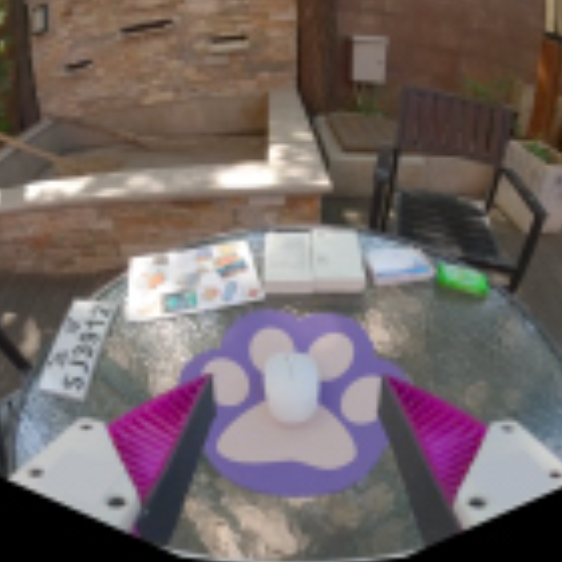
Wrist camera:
From where the camera sits, does the surface at x=331, y=351 lie nearer than the surface at x=38, y=246? Reply YES or NO.
YES
For this image, determine the depth of the surface at x=158, y=42.
approximately 2.40 m
Am I right that the surface at x=531, y=303 is closer to the camera than the surface at x=46, y=150, or not? Reply YES or NO.
YES
How far off is the surface at x=34, y=407 from whoever took this picture?
approximately 0.36 m
What's the z-distance of the surface at x=371, y=291 from the camera?
approximately 0.53 m
